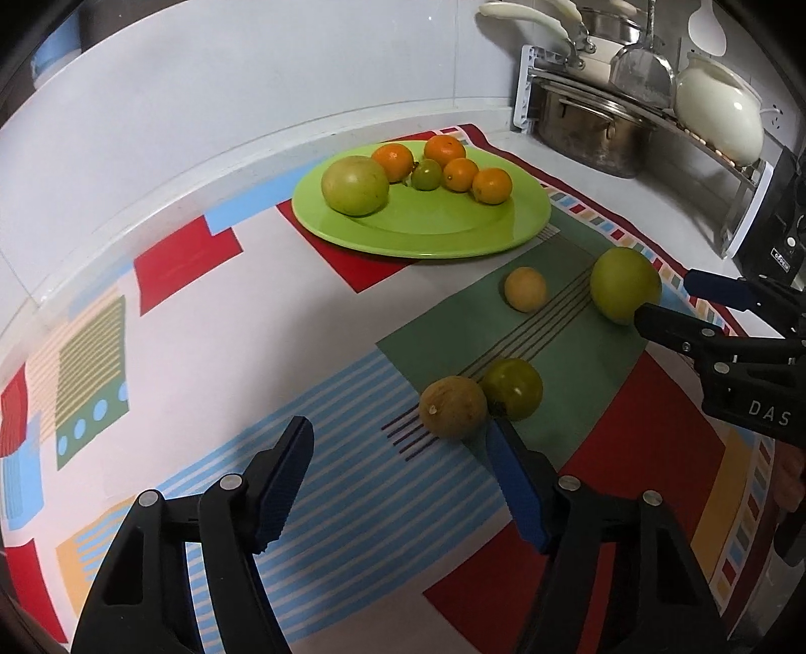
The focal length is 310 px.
> Which is wider when you consider the real objects, the green fruit at (353, 182) or the small brown fruit at (454, 403)? Return JSON.
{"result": "green fruit"}
> How does the small brown fruit at (454, 403) compare with the green fruit at (353, 182) in distance from the camera? Answer closer or farther. Return JSON.
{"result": "closer"}
> in the picture, is the small brown fruit at (454, 403) down or up relative to the green plate at (441, 223)? Return JSON.
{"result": "down"}
> Up or down in the image: which way must the small brown fruit at (454, 403) move to reach the green fruit at (353, 182)? Return JSON.
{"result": "up"}
> Seen from the camera, does the small brown fruit at (454, 403) have to move closer or farther to get over to the green plate at (441, 223)? Return JSON.
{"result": "farther"}
